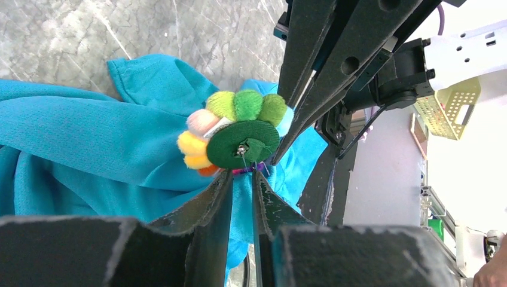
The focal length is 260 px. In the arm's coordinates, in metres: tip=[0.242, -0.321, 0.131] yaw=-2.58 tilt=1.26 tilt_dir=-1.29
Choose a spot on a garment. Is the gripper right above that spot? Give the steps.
Garment: at (92, 162)
Where the gripper would land: (186, 184)
Offset right in the picture: about -0.065 m
Offset up in the picture: about 0.007 m
Picture right, in the arm's axes = (cos(yaw), sin(yaw)) = (cos(-2.58), sin(-2.58)) = (-0.846, -0.533)
Picture up, in the arm's axes = (-sin(yaw), cos(yaw)) = (0.533, -0.846)
Move = offset right * picture right + offset up * picture up = -0.065 * (-0.846, -0.533) + 0.007 * (0.533, -0.846) = (0.059, 0.029) m
New position = tip + move = (0.242, -0.321) + (0.059, 0.029) = (0.301, -0.292) m
Length of the move = sqrt(0.059^2 + 0.029^2) = 0.066 m
Lined up (within 0.02 m)? 0.066 >= 0.02, so no
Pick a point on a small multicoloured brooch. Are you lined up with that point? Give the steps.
Small multicoloured brooch: at (229, 140)
Where the gripper would land: (186, 184)
Offset right in the picture: about -0.016 m, ignoring height (the point only appears right of the landing spot because of the viewpoint)
Offset up in the picture: about 0.015 m
Picture right, in the arm's axes = (cos(yaw), sin(yaw)) = (cos(-2.58), sin(-2.58)) = (-0.846, -0.533)
Picture up, in the arm's axes = (-sin(yaw), cos(yaw)) = (0.533, -0.846)
Move = offset right * picture right + offset up * picture up = -0.016 * (-0.846, -0.533) + 0.015 * (0.533, -0.846) = (0.022, -0.004) m
New position = tip + move = (0.242, -0.321) + (0.022, -0.004) = (0.264, -0.325) m
Length of the move = sqrt(0.022^2 + (-0.004)^2) = 0.022 m
Lined up (within 0.02 m)? 0.022 >= 0.02, so no
